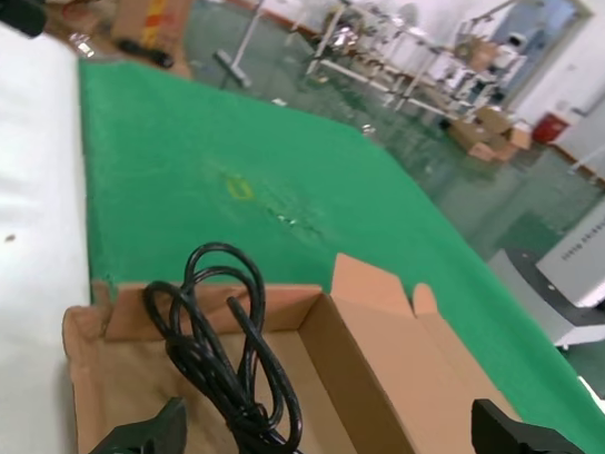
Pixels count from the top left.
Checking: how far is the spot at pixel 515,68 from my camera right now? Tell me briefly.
It's 5.01 meters away.
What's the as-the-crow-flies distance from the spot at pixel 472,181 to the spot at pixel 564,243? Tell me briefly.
Close to 1.89 meters.
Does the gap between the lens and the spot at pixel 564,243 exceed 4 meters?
no
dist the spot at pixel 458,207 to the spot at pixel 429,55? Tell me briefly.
The distance is about 2.34 meters.
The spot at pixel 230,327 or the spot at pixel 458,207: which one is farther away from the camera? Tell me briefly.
The spot at pixel 458,207 is farther.
